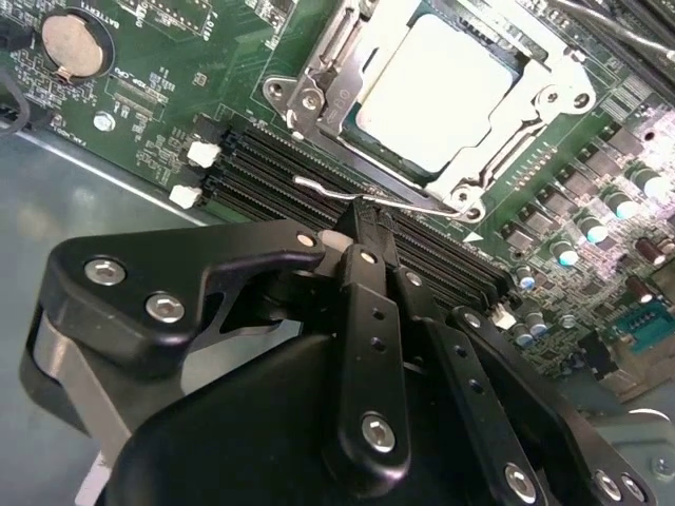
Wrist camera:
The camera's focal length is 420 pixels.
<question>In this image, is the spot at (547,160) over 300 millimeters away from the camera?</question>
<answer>no</answer>
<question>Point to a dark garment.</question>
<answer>I don't see a dark garment.</answer>
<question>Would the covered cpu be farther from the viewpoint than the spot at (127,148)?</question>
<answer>no</answer>
